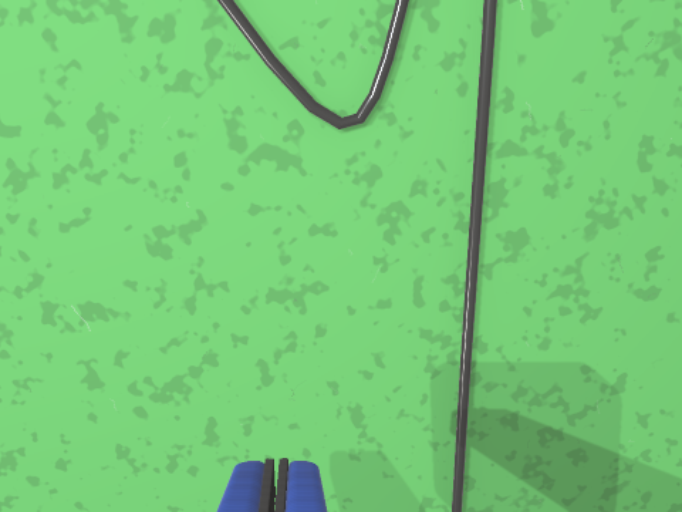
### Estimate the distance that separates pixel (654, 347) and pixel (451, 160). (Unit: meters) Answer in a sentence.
Between pixel (654, 347) and pixel (451, 160), the distance is 0.091 m.

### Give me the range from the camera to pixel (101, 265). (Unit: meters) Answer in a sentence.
Measured from the camera, pixel (101, 265) is 0.183 m away.

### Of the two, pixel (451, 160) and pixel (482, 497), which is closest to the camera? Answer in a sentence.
In the depth comparison of pixel (451, 160) and pixel (482, 497), the closer one is pixel (451, 160).

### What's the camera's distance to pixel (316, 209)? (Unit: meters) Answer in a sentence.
The estimated depth of pixel (316, 209) from the camera is 0.181 m.

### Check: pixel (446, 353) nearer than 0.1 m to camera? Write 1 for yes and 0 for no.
0

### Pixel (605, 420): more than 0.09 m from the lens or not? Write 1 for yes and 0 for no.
1

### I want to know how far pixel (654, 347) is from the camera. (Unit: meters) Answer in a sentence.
Seen from the camera, pixel (654, 347) lies at a depth of 0.201 m.

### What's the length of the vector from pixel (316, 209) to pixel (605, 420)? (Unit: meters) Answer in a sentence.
Taking depth into account, pixel (316, 209) and pixel (605, 420) are 0.120 m apart.

